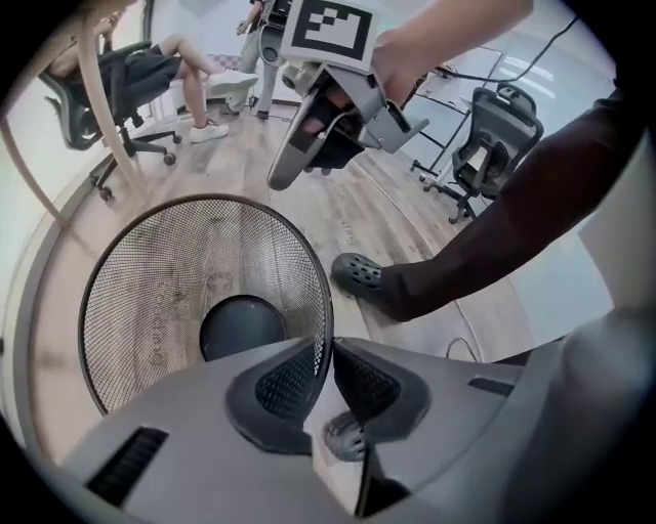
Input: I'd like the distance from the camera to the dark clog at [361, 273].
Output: approx. 0.391 m
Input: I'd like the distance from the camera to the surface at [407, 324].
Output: approx. 0.433 m
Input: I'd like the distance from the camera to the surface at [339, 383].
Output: approx. 0.095 m
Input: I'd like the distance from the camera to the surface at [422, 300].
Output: approx. 0.315 m
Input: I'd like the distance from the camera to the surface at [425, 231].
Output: approx. 0.761 m
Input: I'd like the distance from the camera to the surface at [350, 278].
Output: approx. 0.398 m
